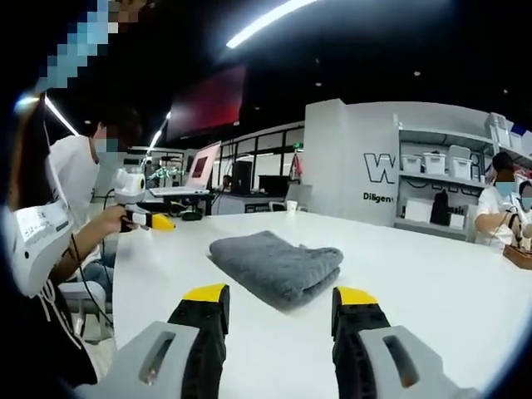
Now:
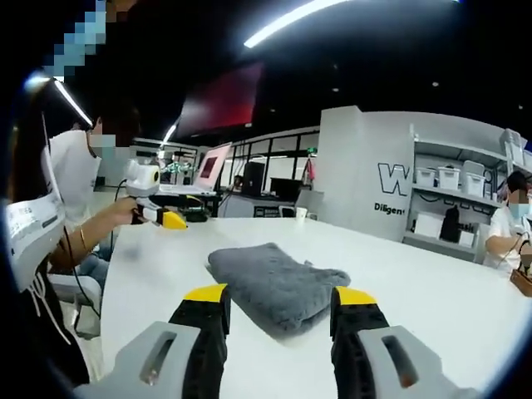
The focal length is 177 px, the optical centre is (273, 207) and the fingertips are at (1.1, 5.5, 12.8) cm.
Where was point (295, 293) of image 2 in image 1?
[294, 269]
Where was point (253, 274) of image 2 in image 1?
[254, 258]
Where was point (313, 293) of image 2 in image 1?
[311, 267]
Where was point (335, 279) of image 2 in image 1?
[329, 256]
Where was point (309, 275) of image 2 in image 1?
[305, 255]
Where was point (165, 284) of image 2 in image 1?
[167, 279]
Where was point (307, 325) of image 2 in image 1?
[307, 296]
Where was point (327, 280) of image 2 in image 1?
[322, 257]
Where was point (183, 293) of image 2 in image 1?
[183, 293]
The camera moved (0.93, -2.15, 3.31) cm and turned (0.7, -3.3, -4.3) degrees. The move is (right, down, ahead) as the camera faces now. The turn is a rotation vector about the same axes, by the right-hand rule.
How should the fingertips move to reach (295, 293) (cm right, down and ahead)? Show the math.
Same point in image 1: (294, 269)
Lens distortion: too large to triangulate
Estimated depth ≈ 24.2 cm
Right of the camera ≈ 3.3 cm
Down from the camera ≈ 13.0 cm
Offset = (right, down, depth) - fingertips = (3.3, 13.0, 24.2) - (1.1, 5.5, 12.8) = (2.2, 7.5, 11.4) cm
Would closing now pinch that exact spot? no
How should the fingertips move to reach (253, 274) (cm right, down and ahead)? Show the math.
Same point in image 1: (254, 258)
Lens distortion: too large to triangulate
Estimated depth ≈ 29.7 cm
Right of the camera ≈ -3.5 cm
Down from the camera ≈ 12.0 cm
Offset = (right, down, depth) - fingertips = (-3.5, 12.0, 29.7) - (1.1, 5.5, 12.8) = (-4.6, 6.5, 16.9) cm
Would closing now pinch that exact spot? no
